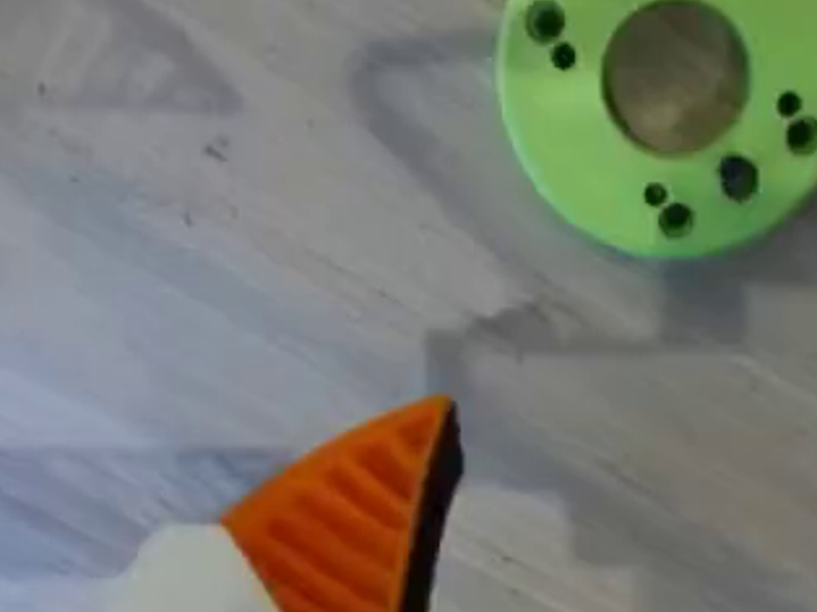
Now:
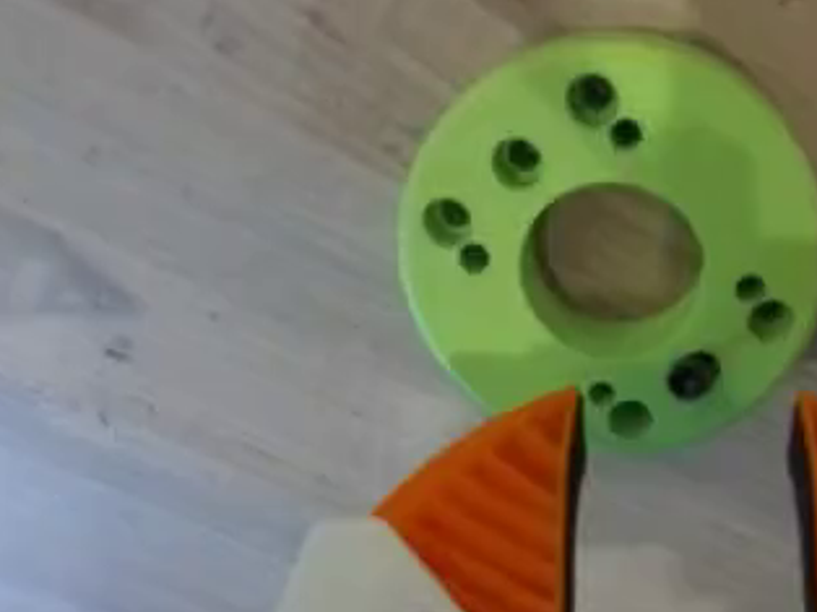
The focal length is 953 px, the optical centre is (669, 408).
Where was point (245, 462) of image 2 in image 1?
[312, 271]
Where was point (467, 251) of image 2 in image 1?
[558, 49]
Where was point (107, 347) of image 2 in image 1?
[207, 146]
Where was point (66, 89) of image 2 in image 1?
out of view
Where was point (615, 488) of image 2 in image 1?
[646, 318]
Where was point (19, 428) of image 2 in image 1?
[105, 222]
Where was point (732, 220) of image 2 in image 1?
[780, 40]
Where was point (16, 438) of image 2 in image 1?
[100, 233]
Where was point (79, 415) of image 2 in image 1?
[165, 212]
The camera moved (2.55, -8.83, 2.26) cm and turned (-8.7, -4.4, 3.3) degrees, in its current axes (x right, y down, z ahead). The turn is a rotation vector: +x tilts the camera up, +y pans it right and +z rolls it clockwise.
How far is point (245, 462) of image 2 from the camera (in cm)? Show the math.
Same point in image 1: (312, 271)
Lens distortion: small
With the camera's turn undone = (312, 271) rotated by (8.7, 4.4, -3.3) degrees = (372, 144)
Parallax in y = 144 − 462 = -318 px
Pixels from centre = 144 − 408 = -264 px
Depth = (focal length × move down − pixels from centre × move ahead) ÷ parallax = (953 × (-8.83) − (-264) × 2.26) ÷ (-318) = (-8414.99 − (-596.64)) ÷ (-318) = -7818.35 ÷ (-318) = 24.6 cm
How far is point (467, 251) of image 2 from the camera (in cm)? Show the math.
Same point in image 1: (558, 49)
Lens distortion: small
With the camera's turn undone = (558, 49) rotated by (8.7, 4.4, -3.3) degrees = (600, -119)
Parallax in y = -119 − 251 = -370 px
Pixels from centre = -119 − 408 = -527 px
Depth = (focal length × move down − pixels from centre × move ahead) ÷ parallax = (953 × (-8.83) − (-527) × 2.26) ÷ (-370) = (-8414.99 − (-1191.02)) ÷ (-370) = -7223.97 ÷ (-370) = 19.5 cm
